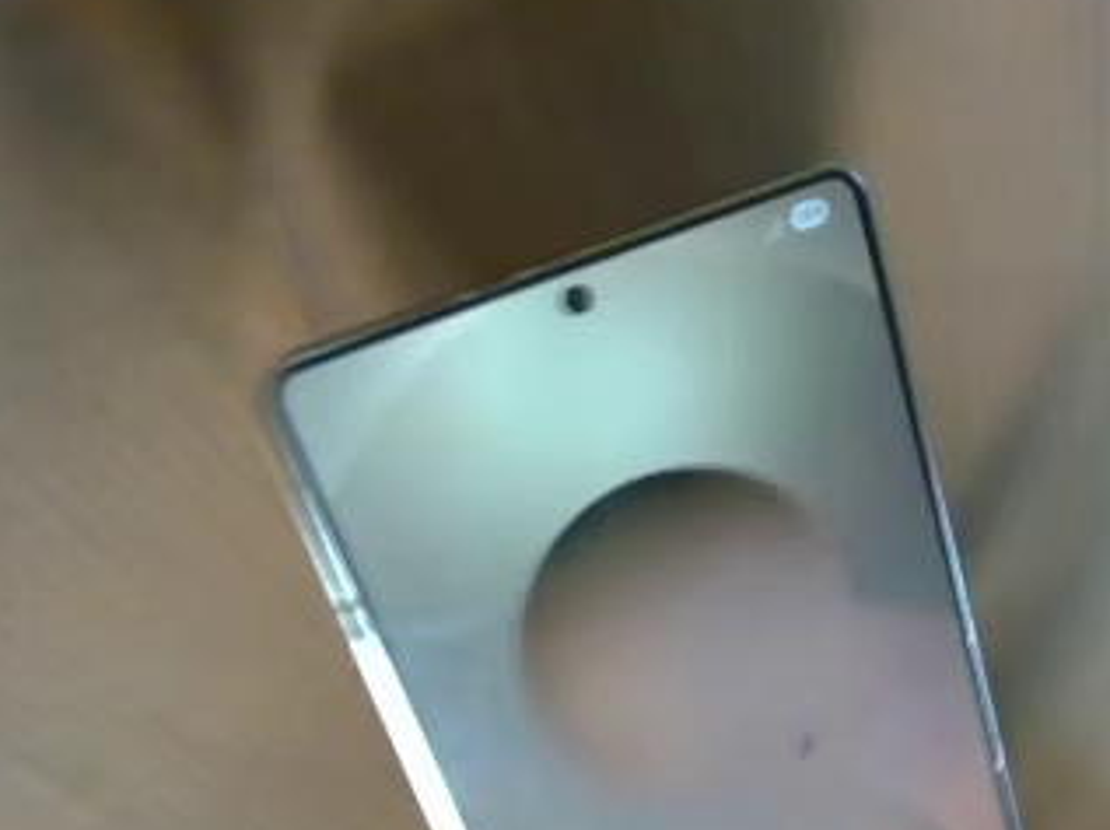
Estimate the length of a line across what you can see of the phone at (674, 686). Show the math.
Actual size ≈ 8.1 cm
Edges: (399, 759), (968, 608)
Size in pixels = √((968 - 399)² + (759 - 608)²) = 589 px
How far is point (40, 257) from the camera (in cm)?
15.7
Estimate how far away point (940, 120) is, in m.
0.249
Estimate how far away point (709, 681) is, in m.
0.151
